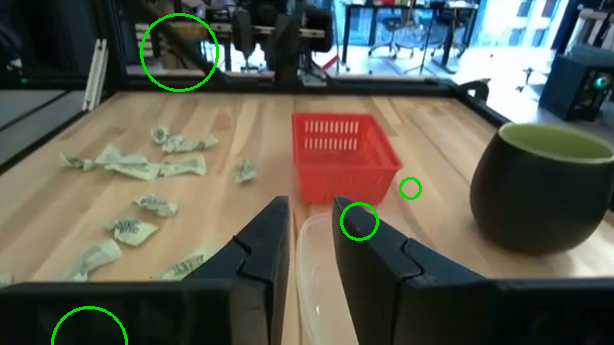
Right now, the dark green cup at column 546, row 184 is twenty-five centimetres from the gripper tips.
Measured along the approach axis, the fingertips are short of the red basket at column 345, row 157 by thirty-five centimetres.
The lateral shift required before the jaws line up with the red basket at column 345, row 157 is seven centimetres right.
